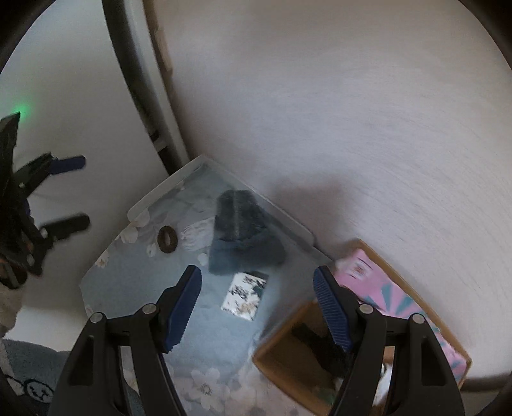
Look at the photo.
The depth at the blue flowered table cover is 27.8 centimeters.
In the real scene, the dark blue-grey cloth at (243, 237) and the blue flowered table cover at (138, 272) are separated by 19.2 centimeters, point to point.
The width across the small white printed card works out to 4.7 centimeters.
